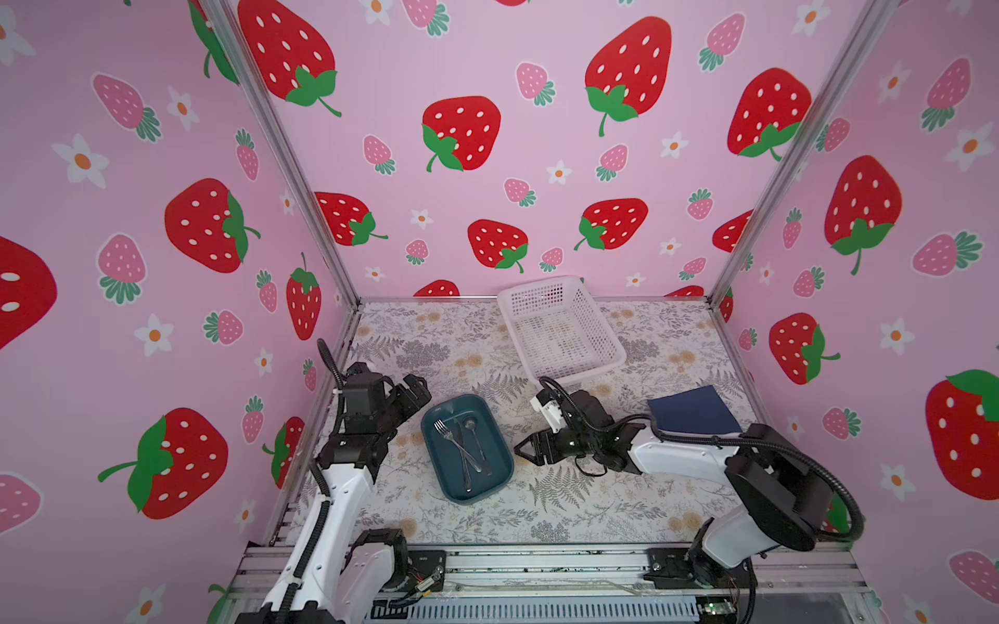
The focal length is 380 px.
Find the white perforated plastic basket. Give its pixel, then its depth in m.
(560, 336), 1.138 m
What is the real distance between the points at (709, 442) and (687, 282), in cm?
82.9
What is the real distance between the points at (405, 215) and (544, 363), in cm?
56.7
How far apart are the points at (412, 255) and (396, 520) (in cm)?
72.9
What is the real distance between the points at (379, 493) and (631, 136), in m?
1.010
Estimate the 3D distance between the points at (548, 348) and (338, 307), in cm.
67.7
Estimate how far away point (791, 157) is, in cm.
90.3
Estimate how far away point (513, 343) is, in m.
0.993
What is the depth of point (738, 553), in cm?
59.1
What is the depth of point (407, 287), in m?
1.243
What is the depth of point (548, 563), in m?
0.770
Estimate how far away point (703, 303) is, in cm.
125.6
